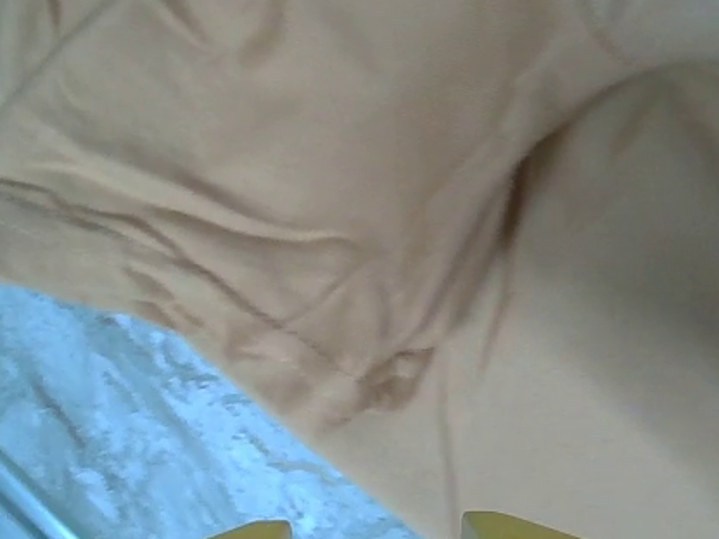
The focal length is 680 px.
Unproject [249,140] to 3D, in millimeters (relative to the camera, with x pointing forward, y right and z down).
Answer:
(164, -26, -31)

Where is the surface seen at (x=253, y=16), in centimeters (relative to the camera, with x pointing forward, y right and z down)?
(15.8, -2.4, -5.8)

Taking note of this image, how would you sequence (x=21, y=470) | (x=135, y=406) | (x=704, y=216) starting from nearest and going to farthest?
(x=704, y=216), (x=135, y=406), (x=21, y=470)

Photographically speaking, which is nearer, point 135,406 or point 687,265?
point 687,265

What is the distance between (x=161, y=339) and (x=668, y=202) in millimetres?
134

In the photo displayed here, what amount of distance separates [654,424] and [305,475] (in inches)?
3.47

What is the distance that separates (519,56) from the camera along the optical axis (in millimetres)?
134

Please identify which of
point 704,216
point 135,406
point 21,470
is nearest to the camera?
point 704,216

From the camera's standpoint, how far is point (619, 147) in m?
0.129

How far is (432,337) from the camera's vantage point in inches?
6.03

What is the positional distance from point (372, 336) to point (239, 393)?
0.045 meters

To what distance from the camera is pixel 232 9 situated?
0.160 m

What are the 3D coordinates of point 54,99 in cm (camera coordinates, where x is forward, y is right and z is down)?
(18.9, -8.4, -4.7)

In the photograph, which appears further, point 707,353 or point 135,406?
point 135,406

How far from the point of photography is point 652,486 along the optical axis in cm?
13.8

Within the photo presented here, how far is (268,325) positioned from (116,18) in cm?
8.8

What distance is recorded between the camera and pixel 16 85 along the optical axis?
0.194 meters

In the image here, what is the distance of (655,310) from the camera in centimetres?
13.1

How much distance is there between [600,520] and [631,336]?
4.3 centimetres

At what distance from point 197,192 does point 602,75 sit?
0.100 metres

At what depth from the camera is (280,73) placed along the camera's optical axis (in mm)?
157

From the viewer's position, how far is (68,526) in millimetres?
223

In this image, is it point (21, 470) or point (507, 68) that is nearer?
point (507, 68)
